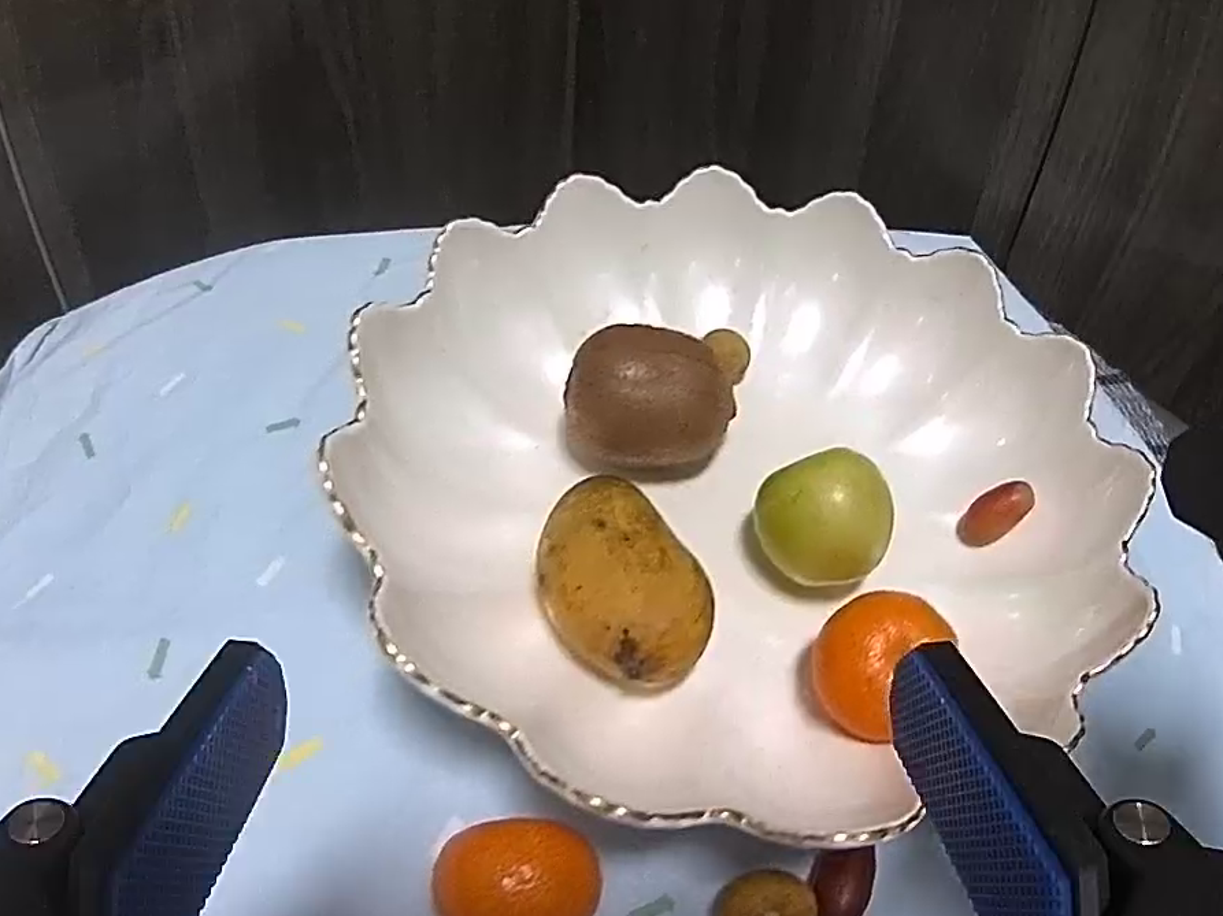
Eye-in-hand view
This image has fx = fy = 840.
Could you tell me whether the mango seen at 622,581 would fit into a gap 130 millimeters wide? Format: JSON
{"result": true}
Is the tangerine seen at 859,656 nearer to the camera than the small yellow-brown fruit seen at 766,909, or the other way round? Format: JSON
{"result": "small yellow-brown fruit"}
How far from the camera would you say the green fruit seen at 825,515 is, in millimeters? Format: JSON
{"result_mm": 261}
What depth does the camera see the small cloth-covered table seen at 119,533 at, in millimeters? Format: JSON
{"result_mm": 288}
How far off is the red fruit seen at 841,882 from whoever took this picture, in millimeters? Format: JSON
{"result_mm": 209}
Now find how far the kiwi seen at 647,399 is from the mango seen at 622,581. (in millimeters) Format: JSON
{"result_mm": 71}
